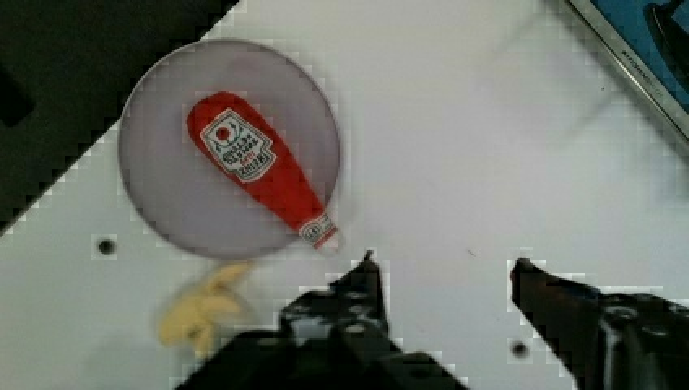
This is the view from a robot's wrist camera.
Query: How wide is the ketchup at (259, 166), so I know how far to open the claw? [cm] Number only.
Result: 5.6
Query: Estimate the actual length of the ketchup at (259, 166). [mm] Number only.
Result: 198
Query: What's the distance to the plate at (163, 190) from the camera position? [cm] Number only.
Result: 54.1
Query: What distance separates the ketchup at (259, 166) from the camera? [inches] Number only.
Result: 19.5
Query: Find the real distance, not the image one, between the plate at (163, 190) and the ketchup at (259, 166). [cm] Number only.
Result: 12.3
